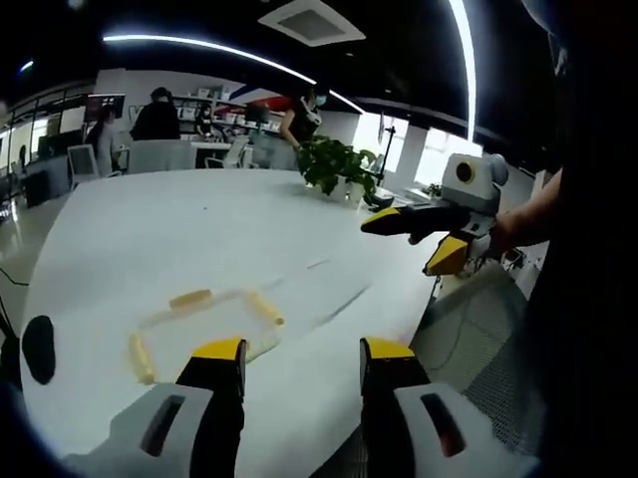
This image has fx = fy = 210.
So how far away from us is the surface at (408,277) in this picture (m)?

Approximately 0.490 m.

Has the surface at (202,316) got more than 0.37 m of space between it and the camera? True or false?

False.

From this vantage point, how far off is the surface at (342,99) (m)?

Approximately 5.264 m.

